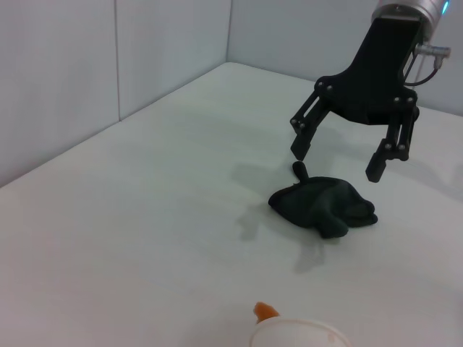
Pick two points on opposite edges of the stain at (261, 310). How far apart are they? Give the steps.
Actual span ≈ 1.8 cm
Edge pixels: (254, 313), (273, 307)
Span in pixels = √((273 − 254)² + (313 − 307)²) = 20 px
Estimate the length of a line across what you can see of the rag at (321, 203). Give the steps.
Actual span ≈ 10.1 cm
Edge pixels: (287, 187), (367, 225)
Span in pixels = √((367 − 287)² + (225 − 187)²) = 89 px
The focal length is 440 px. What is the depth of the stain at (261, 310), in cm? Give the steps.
Distance from the camera = focal length × actual span ÷ span in pixels = 440 × 1.8 ÷ 20 = 39.6 cm
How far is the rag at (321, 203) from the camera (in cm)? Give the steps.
Distance from the camera = focal length × actual span ÷ span in pixels = 440 × 10.1 ÷ 89 = 49.9 cm
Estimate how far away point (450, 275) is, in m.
0.459
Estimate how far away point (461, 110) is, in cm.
83.6
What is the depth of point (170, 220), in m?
0.486
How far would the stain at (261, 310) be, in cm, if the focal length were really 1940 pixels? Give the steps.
Distance from the camera = focal length × actual span ÷ span in pixels = 1940 × 1.8 ÷ 20 = 174.6 cm
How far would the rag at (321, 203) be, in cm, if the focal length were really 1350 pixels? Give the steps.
Distance from the camera = focal length × actual span ÷ span in pixels = 1350 × 10.1 ÷ 89 = 153.2 cm
